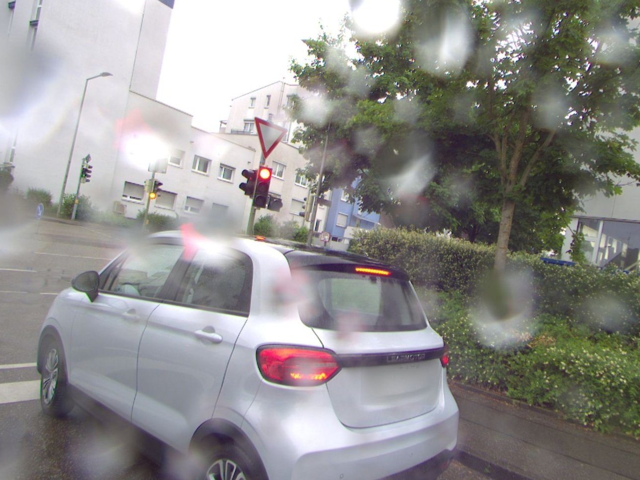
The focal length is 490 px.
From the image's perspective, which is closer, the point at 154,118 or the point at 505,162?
the point at 505,162

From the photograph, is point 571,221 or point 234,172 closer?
point 571,221

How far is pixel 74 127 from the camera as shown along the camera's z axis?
109 ft

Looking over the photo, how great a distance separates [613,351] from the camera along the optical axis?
230 inches

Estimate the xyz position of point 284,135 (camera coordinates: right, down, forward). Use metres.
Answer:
(-0.73, -2.12, 10.55)

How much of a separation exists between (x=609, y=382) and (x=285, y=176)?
43350 mm

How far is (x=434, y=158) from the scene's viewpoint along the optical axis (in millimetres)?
8620

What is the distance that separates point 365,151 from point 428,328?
48.9ft

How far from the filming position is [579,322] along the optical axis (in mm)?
7346

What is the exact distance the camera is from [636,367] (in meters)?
5.06

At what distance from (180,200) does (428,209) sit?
27236mm

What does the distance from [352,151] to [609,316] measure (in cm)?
1081

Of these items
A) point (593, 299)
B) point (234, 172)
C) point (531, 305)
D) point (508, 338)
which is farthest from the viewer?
point (234, 172)

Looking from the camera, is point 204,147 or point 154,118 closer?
point 154,118

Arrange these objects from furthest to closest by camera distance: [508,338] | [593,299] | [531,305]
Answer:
[531,305]
[593,299]
[508,338]

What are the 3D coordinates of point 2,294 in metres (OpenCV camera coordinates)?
(-5.66, 0.95, 9.35)

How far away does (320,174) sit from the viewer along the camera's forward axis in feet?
55.9

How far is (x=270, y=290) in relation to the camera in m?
2.54

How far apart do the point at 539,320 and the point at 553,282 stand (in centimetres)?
81

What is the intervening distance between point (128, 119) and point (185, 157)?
5194 millimetres

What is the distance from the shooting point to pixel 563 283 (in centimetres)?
750

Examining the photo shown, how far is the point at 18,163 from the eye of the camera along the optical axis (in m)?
31.0

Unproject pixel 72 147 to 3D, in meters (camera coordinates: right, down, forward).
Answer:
(-14.50, -5.24, 30.72)
